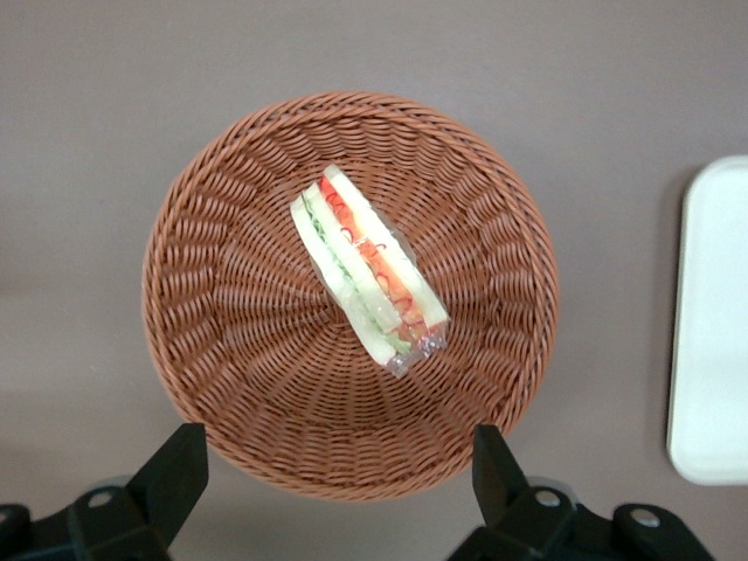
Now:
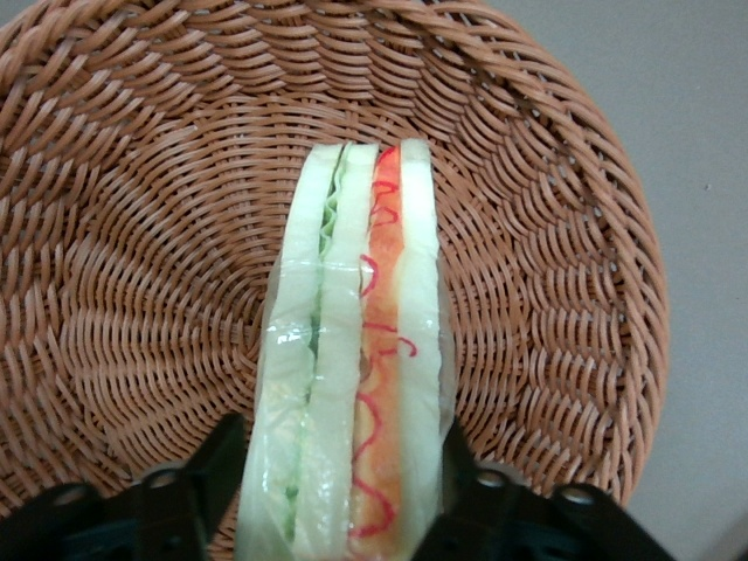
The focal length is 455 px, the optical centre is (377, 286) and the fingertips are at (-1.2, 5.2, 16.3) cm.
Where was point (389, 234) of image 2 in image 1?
[344, 212]
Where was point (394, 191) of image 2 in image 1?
[335, 194]
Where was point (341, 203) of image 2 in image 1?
[319, 217]
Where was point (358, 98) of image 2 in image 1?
[291, 169]
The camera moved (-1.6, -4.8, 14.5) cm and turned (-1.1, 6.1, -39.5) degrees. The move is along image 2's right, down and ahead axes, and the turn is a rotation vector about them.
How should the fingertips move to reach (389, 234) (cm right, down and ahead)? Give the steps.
Match in image 1: (344, 212)
Lens distortion: small
With the camera's turn undone = (344, 212) rotated by (1.1, -6.1, 39.5) degrees = (357, 183)
Parallax in y = 183 - 234 = -51 px
Pixels from centre = 183 - 286 = -103 px
Depth = (focal length * move down - pixels from centre * move ahead) / parallax = (455 * (-4.8) - (-103) * 14.5) / (-51) = (-2184 - (-1493.5)) / (-51) = -690.5 / (-51) = 13.5 cm
Right of the camera = (x - centre x) * depth / focal length = (389 - 377) * 13.5 / 455 = 0.4 cm
Down from the camera = (y - centre y) * depth / focal length = (234 - 286) * 13.5 / 455 = -1.5 cm
From the fingertips = (right, down, depth) - fingertips = (0.4, -1.5, 13.5) - (-1.2, 5.2, 16.3) = (1.6, -6.7, -2.8) cm
Would closing now pinch that exact spot? no
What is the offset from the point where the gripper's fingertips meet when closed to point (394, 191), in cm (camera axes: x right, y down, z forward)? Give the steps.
Match in image 1: (335, 194)
Lens distortion: small
With the camera's turn undone = (335, 194) rotated by (1.1, -6.1, 39.5) degrees = (361, 163)
Parallax in x = 361 - 394 = -33 px
Pixels from centre = 361 - 377 = -16 px
Depth = (focal length * move right - pixels from centre * move ahead) / parallax = (455 * (-1.6) - (-16) * 14.5) / (-33) = (-728 - (-232)) / (-33) = -496 / (-33) = 15.0 cm
Right of the camera = (x - centre x) * depth / focal length = (394 - 377) * 15.0 / 455 = 0.6 cm
Down from the camera = (y - centre y) * depth / focal length = (191 - 286) * 15.0 / 455 = -3.1 cm
From the fingertips = (right, down, depth) - fingertips = (0.6, -3.1, 15.0) - (-1.2, 5.2, 16.3) = (1.8, -8.3, -1.3) cm
Would closing now pinch that exact spot? no
